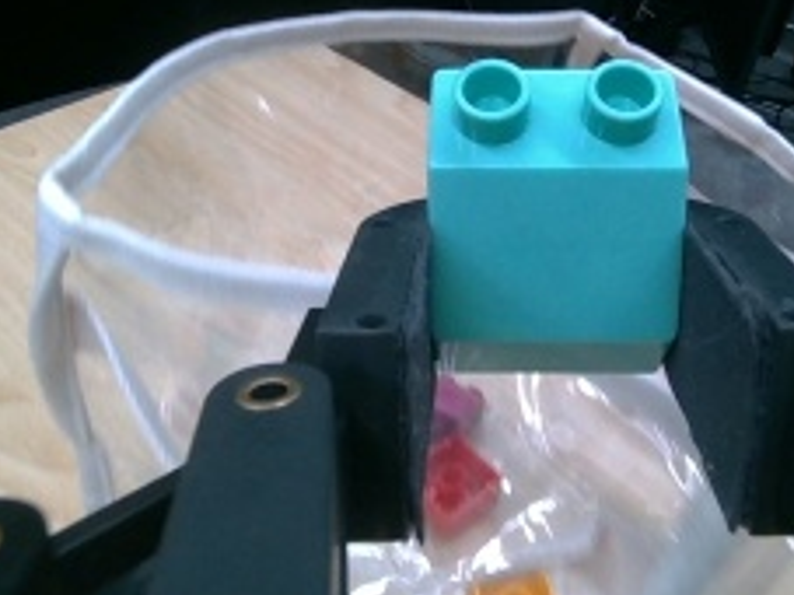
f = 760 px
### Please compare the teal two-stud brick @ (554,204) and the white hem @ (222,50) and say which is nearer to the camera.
The teal two-stud brick.

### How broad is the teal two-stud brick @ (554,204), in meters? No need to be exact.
Around 0.03 m, I'd say.

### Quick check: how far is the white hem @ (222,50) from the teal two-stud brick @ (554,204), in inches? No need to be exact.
Around 7 in.

